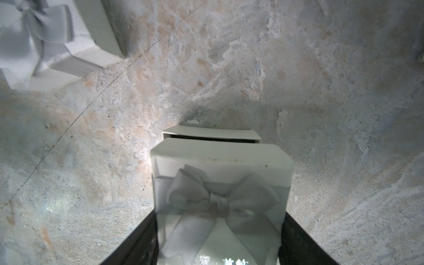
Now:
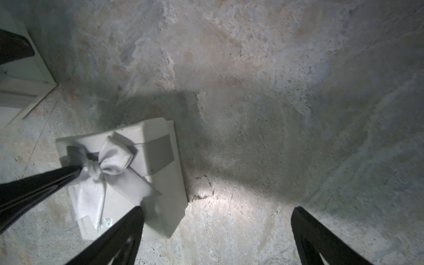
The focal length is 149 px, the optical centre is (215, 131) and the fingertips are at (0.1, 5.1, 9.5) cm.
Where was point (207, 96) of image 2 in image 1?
[288, 115]
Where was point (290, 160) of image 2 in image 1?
[341, 183]
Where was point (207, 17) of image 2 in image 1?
[309, 44]
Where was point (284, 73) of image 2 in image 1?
[358, 115]
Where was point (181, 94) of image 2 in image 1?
[264, 108]
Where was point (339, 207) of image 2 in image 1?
[364, 223]
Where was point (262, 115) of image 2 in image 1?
[330, 144]
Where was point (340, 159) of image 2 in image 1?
[377, 190]
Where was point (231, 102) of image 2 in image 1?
[308, 127]
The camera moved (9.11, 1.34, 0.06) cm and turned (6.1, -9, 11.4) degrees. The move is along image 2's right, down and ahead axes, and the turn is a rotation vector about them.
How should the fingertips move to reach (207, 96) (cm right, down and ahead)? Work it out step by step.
Same point in image 1: (288, 115)
Lens distortion: small
With the camera's turn undone = (288, 115) rotated by (-6.1, 9, -11.4) degrees = (315, 112)
Parallax in x = 315 - 207 = 108 px
Pixels from centre = 315 - 215 = 100 px
Depth = (focal length * move right - pixels from centre * move ahead) / parallax = (149 * 9.11 - 100 * 0.06) / 108 = (1357.39 - 6) / 108 = 1351.39 / 108 = 12.5 cm
Right of the camera ≈ -0.7 cm
Down from the camera ≈ -2.7 cm
Offset = (right, down, depth) - fingertips = (-0.7, -2.7, 12.5) - (0.1, 5.1, 9.5) = (-0.8, -7.8, 3.0) cm
Between the fingers? no
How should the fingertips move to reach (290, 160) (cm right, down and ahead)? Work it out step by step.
Same point in image 1: (341, 183)
Lens distortion: small
With the camera's turn undone = (341, 183) rotated by (-6.1, 9, -11.4) degrees = (406, 178)
Parallax in x = 406 - 290 = 116 px
Pixels from centre = 406 - 215 = 191 px
Depth = (focal length * move right - pixels from centre * move ahead) / parallax = (149 * 9.11 - 191 * 0.06) / 116 = (1357.39 - 11.46) / 116 = 1345.93 / 116 = 11.6 cm
Right of the camera ≈ 5.8 cm
Down from the camera ≈ 2.1 cm
Offset = (right, down, depth) - fingertips = (5.8, 2.1, 11.6) - (0.1, 5.1, 9.5) = (5.7, -3.0, 2.1) cm
Between the fingers? no
